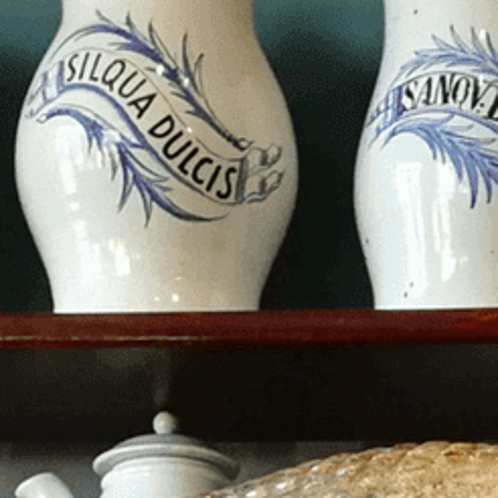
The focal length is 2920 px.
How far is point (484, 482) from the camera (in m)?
1.941
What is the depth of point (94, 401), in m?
2.276
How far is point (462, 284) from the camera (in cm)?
212.4
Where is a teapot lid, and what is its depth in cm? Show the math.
Pixel: (164, 448)
Edge pixels: (96, 458), (237, 464)
Span in pixels = √((237 - 96)² + (464 - 458)²) = 141 px
True span ≈ 10.5 cm
Depth = focal length × true span / span in pixels = 2920 × 10.5 / 141 = 217.4 cm
